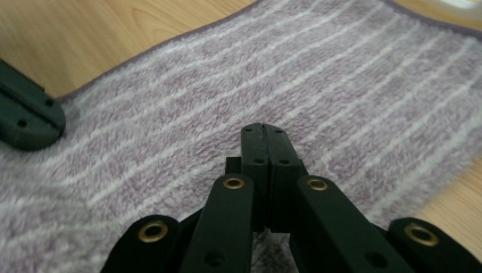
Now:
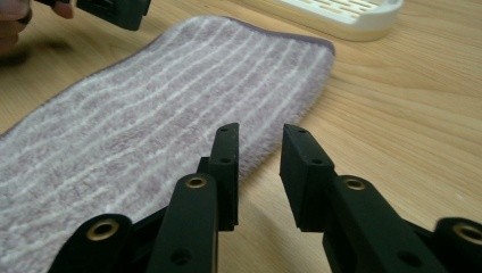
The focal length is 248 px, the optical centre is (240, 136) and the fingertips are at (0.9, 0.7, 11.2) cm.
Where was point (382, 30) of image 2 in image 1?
out of view
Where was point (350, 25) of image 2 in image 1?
[468, 10]
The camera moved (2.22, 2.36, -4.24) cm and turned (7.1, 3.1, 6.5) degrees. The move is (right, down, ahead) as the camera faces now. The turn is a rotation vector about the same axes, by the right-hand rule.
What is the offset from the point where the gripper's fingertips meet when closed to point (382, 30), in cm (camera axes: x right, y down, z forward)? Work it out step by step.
In image 1: out of view, so can't triangulate
Depth by eye ≈ 21.1 cm
Right of the camera = (x − centre x) × depth / focal length = (382 − 240) × 21.1 / 248 = 12.1 cm
Down from the camera = (y − centre y) × depth / focal length = (30 − 136) × 21.1 / 248 = -9.0 cm
From the fingertips = (right, down, depth) − fingertips = (12.1, -9.0, 21.1) − (0.9, 0.7, 11.2) = (11.2, -9.7, 9.9) cm
Between the fingers? no
